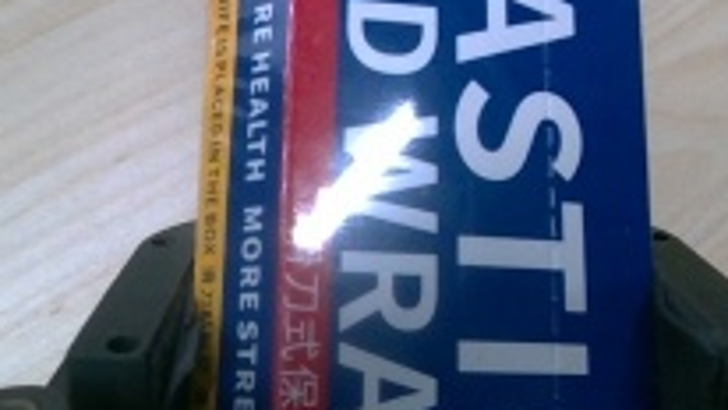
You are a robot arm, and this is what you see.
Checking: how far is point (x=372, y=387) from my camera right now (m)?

Roughly 0.081 m.

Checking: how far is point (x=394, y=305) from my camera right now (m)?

Roughly 0.084 m.

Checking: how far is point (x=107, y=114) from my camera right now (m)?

Roughly 0.175 m.

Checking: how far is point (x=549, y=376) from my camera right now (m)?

Roughly 0.085 m.

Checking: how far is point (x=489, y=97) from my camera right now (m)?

Roughly 0.091 m.

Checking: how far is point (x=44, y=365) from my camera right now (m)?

Roughly 0.165 m.

